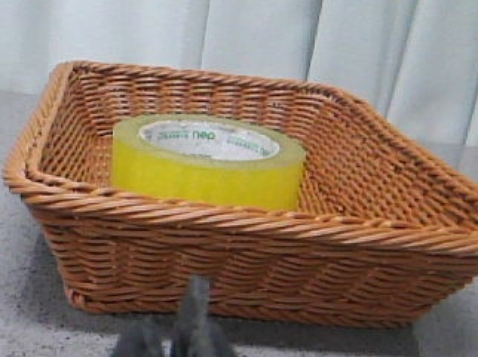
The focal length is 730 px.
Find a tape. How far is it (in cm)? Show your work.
Position in the image: (199, 159)
Opposite edges: (114, 148), (301, 170)
Size in pixels = sqrt((301 - 114)**2 + (170 - 148)**2) = 188 px
Real size ~ 10.3 cm
Depth = focal length * real size / size in pixels = 730 * 10.3 / 188 = 40.0 cm
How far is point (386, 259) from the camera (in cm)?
31.4
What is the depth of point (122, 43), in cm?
75.9
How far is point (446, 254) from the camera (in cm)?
31.0
